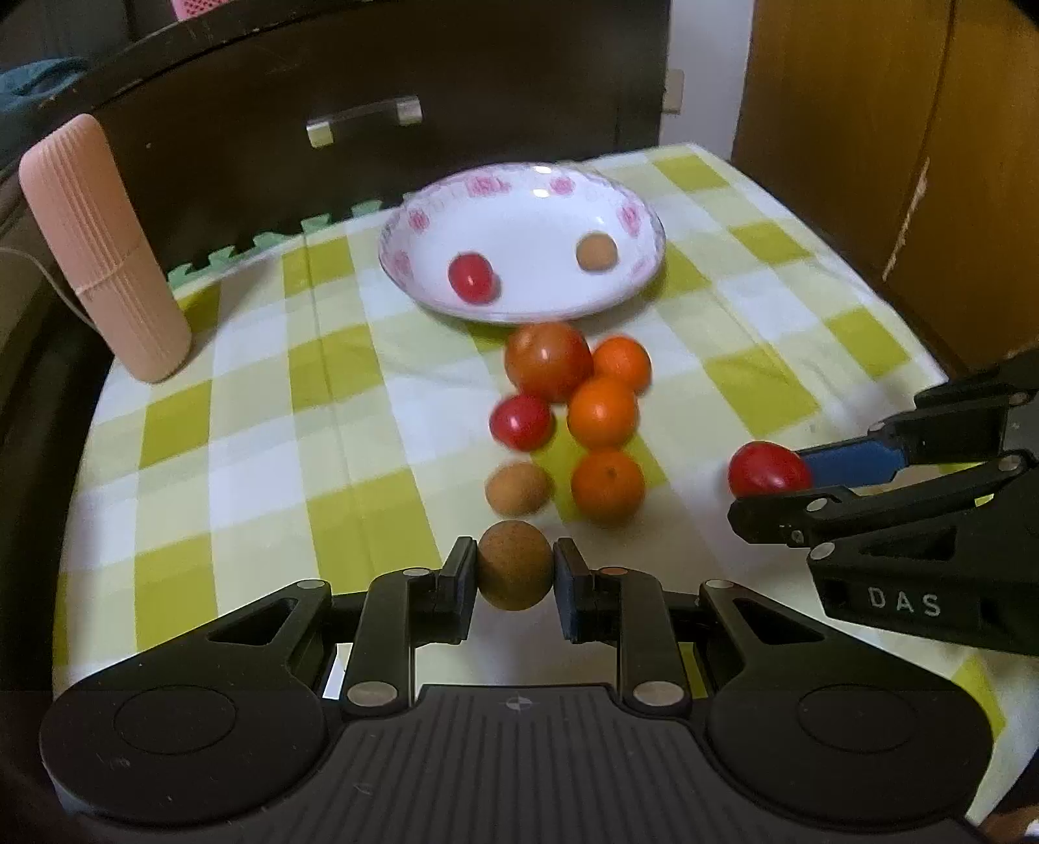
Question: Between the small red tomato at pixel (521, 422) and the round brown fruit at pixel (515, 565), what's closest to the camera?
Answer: The round brown fruit.

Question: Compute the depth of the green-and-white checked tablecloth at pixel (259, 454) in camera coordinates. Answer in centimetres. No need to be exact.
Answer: 24 centimetres.

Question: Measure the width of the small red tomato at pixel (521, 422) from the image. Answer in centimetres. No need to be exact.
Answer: 3 centimetres.

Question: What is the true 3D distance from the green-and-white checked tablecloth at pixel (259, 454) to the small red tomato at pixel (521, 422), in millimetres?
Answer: 144 millimetres.

